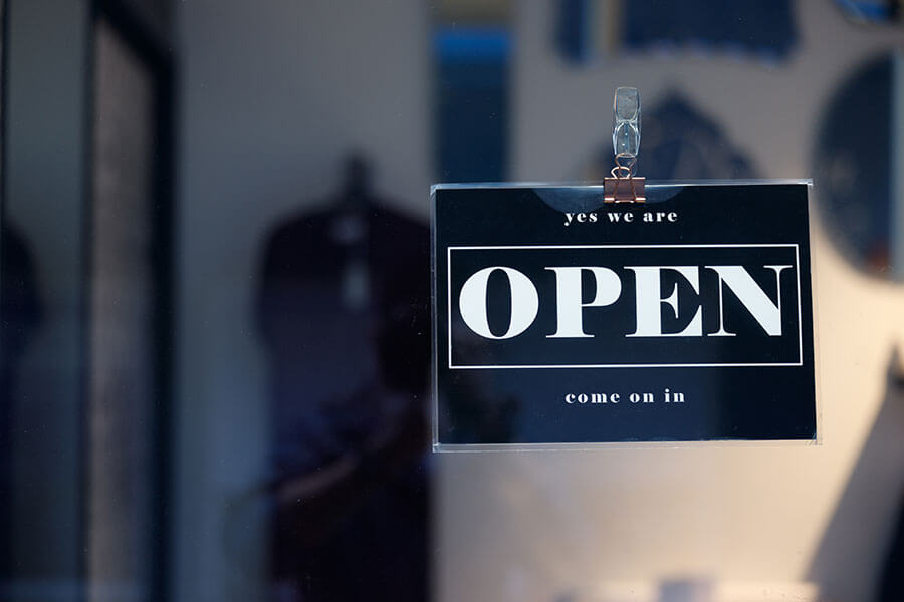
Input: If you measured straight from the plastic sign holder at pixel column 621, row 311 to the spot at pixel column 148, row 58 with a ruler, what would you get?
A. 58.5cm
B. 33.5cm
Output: B
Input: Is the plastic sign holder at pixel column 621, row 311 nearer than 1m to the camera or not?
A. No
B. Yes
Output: B
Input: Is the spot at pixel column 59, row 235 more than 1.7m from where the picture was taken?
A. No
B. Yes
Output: A
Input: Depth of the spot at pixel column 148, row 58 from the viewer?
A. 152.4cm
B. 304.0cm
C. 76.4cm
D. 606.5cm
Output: C
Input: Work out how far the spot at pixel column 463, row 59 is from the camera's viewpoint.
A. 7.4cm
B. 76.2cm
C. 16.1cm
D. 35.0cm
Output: B
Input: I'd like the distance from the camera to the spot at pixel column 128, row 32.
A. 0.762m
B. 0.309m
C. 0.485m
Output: A
